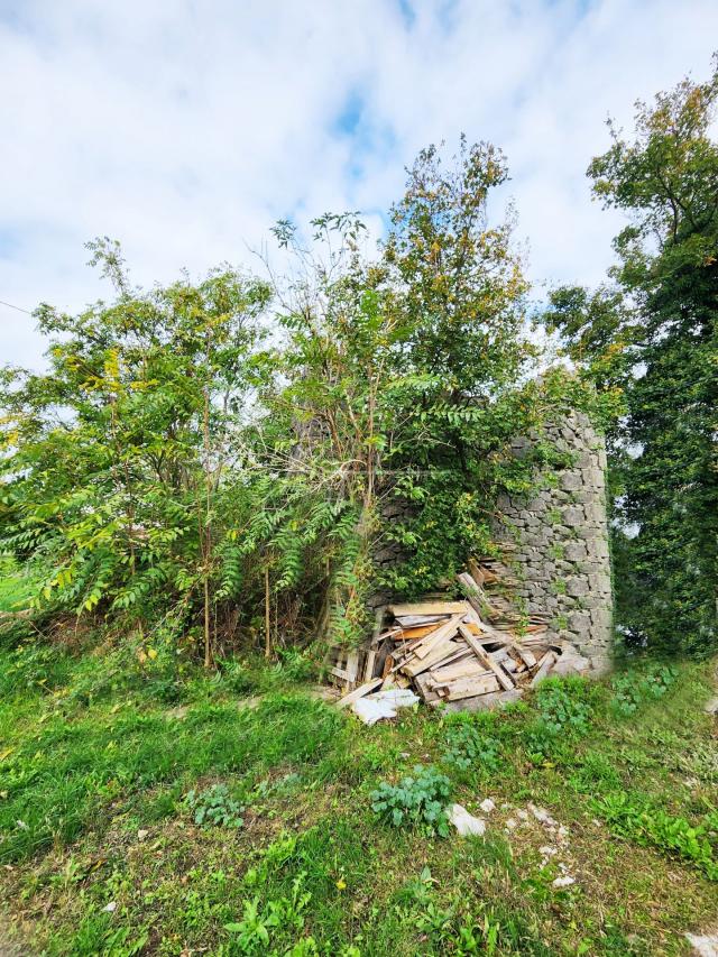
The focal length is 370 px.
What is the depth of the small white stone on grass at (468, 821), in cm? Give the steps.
Edge pixels: (448, 811), (483, 835)
Physical size ≈ 30.0 cm
Apparent size = sqrt((483 - 448)^2 + (835 - 811)^2) = 42 px
Depth = focal length * physical size / apparent size = 370 * 30.0 / 42 = 264.3 cm
